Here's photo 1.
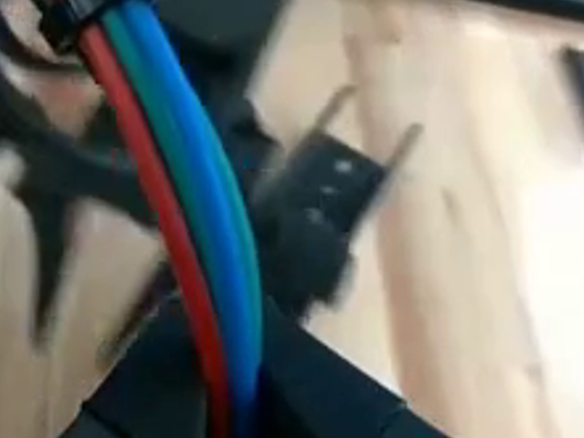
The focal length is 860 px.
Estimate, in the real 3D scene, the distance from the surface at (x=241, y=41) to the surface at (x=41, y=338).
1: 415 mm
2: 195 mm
2

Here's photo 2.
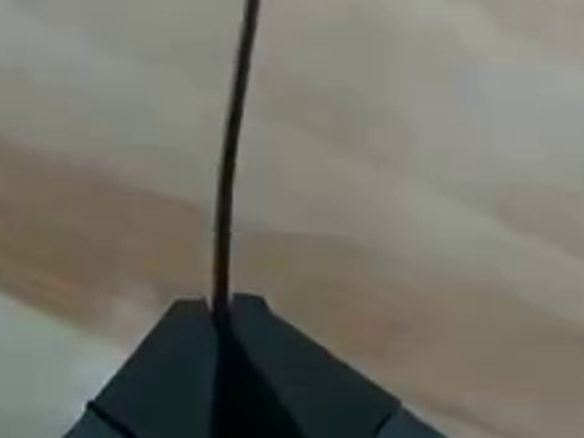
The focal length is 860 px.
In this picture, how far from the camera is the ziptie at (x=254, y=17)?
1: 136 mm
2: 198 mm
1

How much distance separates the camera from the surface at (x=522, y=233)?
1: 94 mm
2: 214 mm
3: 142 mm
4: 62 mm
3

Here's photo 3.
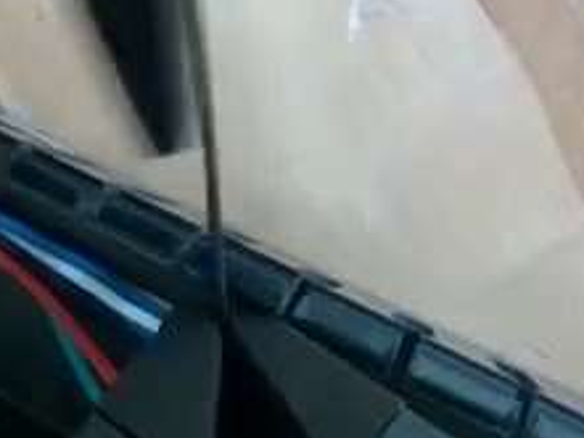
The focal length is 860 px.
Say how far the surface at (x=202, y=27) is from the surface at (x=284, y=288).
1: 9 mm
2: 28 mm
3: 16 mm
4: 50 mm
4

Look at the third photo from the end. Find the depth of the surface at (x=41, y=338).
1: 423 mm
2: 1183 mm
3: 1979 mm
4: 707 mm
1

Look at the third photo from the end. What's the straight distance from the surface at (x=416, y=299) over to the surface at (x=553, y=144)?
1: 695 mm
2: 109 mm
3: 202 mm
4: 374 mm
3

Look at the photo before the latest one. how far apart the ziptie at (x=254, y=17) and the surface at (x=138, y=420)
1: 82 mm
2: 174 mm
1

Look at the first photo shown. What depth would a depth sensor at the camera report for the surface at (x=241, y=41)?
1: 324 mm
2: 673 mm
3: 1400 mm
1

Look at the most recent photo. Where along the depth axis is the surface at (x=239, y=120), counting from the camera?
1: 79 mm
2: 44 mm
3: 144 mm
3

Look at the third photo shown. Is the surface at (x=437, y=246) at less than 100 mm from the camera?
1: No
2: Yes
1

